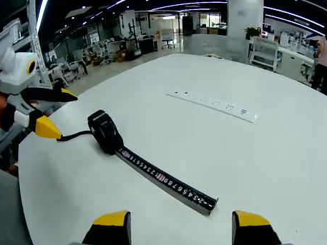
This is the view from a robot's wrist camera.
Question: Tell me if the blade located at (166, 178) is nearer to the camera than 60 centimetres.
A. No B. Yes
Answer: B. Yes

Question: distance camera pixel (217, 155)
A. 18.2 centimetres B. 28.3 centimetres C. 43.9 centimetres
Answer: B. 28.3 centimetres

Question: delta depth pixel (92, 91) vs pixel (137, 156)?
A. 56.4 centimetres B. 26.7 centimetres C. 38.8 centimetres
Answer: C. 38.8 centimetres

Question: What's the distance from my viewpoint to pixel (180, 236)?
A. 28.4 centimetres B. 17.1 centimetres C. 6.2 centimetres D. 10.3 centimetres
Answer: B. 17.1 centimetres

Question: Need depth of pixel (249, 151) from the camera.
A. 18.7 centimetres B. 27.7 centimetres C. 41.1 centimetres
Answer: B. 27.7 centimetres

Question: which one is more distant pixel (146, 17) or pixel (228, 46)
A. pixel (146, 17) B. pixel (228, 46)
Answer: A. pixel (146, 17)

